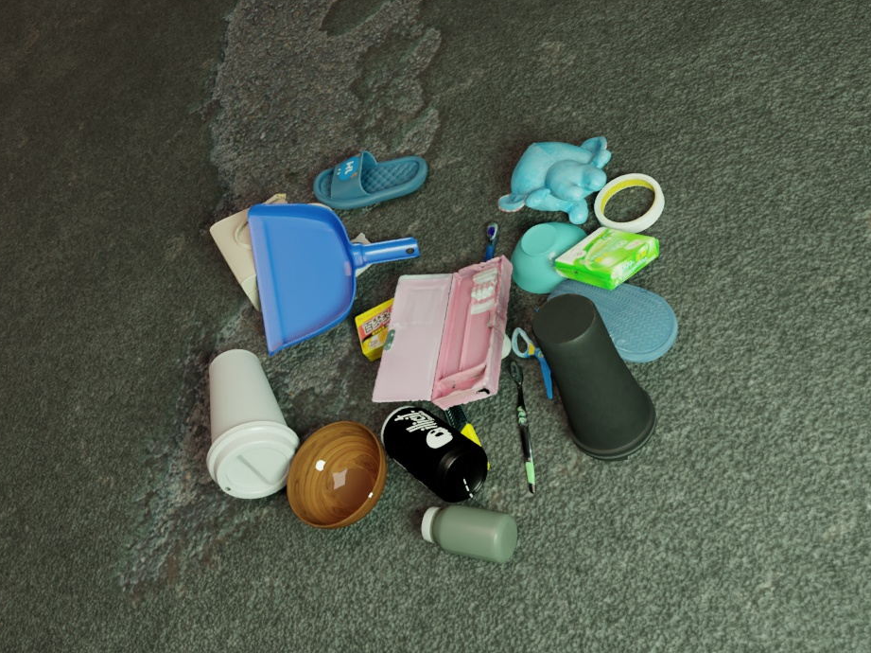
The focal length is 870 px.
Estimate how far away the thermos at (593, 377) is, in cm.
99.6
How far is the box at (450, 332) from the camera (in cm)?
119.1
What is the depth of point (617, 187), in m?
1.208
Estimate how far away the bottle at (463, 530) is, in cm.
105.0
